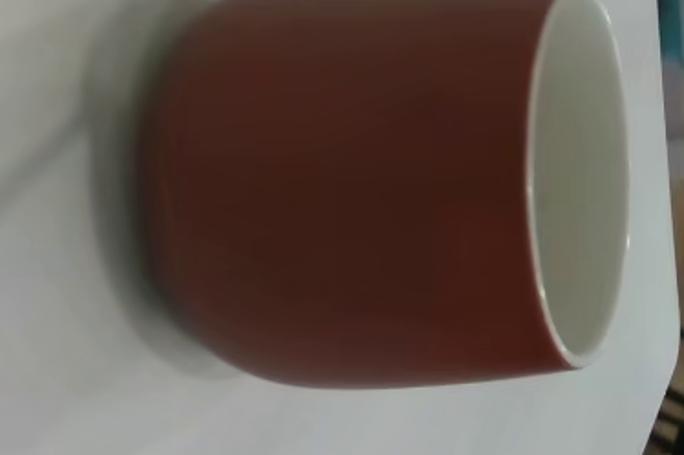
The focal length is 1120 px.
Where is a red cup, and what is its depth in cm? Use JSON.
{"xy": [384, 152], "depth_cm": 20.8}
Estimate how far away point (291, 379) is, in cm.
24.7
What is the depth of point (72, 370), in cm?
22.3
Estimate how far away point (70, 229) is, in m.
0.221
